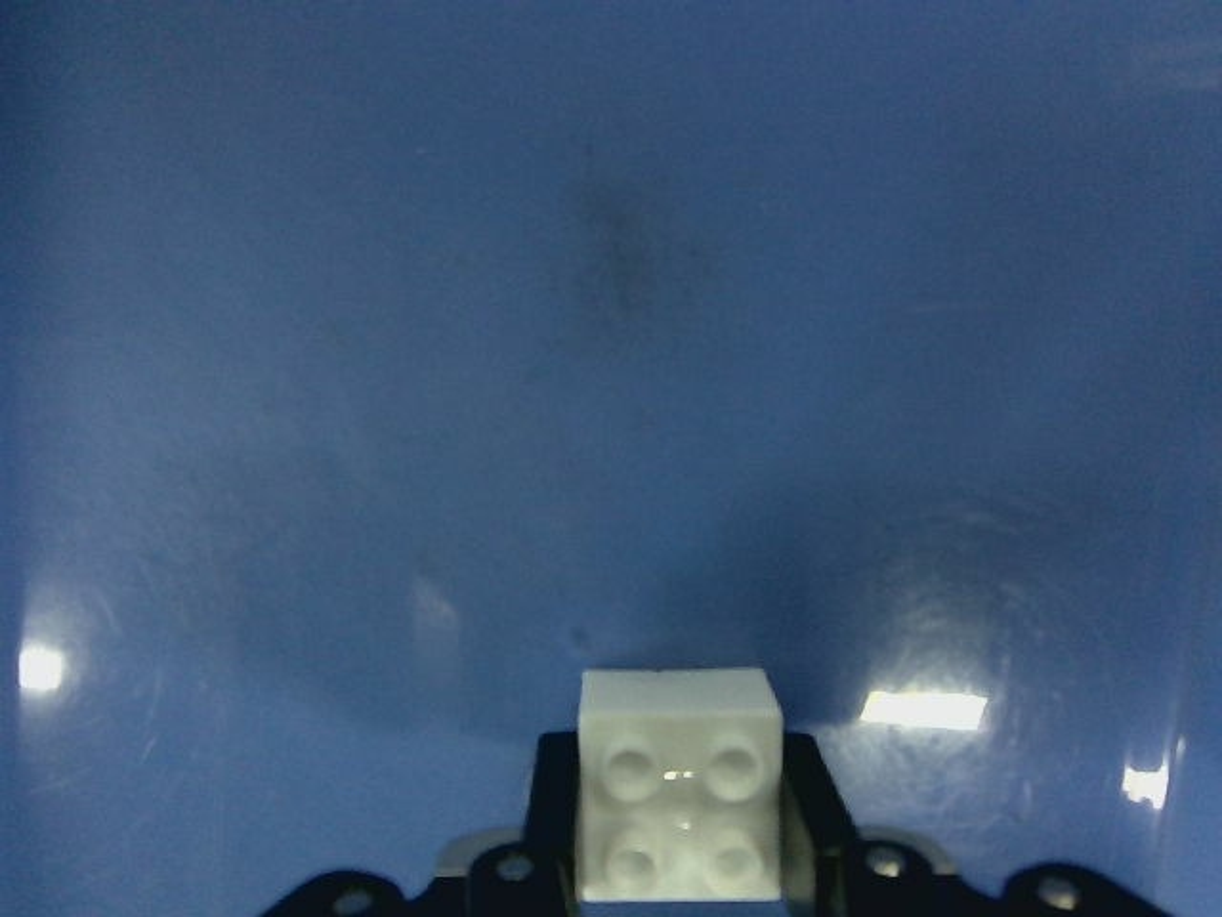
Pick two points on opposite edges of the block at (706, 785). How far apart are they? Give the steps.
Real size: about 3.1 cm
Endpoints: (581, 785), (778, 785)
Apparent size = 778 - 581 = 197 px
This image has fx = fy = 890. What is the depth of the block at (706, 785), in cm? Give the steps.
Depth = focal length * real size / apparent size = 890 * 3.1 / 197 = 14.0 cm
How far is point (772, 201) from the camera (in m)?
0.149
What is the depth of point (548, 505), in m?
0.156
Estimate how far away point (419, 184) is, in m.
0.149
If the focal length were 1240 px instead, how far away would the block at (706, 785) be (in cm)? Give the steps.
Depth = focal length * real size / apparent size = 1240 * 3.1 / 197 = 19.5 cm
